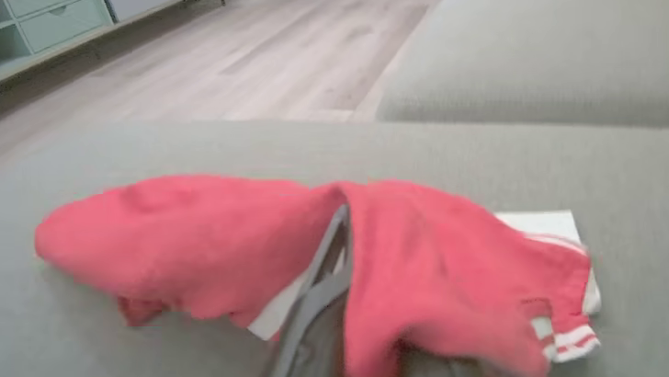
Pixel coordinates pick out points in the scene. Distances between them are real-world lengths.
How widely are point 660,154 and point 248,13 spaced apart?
274.0 centimetres

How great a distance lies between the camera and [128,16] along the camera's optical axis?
2.38m

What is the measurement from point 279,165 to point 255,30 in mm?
2154

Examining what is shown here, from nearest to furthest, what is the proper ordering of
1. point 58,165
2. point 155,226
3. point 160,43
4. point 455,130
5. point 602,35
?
point 155,226 → point 455,130 → point 58,165 → point 602,35 → point 160,43

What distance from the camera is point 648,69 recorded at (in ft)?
1.79

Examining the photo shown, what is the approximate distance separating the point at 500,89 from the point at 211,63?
1707mm

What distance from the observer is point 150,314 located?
31.8cm

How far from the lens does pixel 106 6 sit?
7.430 ft

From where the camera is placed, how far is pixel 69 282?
36.6cm

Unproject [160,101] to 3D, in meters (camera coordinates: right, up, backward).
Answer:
(-0.661, 0.332, -1.766)

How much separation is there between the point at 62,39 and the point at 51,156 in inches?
72.36

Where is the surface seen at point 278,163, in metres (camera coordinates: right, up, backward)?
(-0.055, 0.025, -0.455)

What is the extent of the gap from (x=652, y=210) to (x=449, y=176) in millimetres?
151

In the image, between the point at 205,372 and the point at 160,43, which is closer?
the point at 205,372

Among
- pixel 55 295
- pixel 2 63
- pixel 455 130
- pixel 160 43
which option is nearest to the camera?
pixel 55 295

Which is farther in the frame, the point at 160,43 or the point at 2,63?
the point at 160,43

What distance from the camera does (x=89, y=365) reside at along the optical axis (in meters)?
0.30

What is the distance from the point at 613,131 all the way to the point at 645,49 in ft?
0.90

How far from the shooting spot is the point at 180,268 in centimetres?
26.7

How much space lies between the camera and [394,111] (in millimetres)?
655

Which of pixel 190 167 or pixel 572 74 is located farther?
pixel 572 74

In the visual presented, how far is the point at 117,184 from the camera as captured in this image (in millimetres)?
479

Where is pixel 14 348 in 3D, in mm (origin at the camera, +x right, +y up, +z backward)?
(-222, -112, -326)
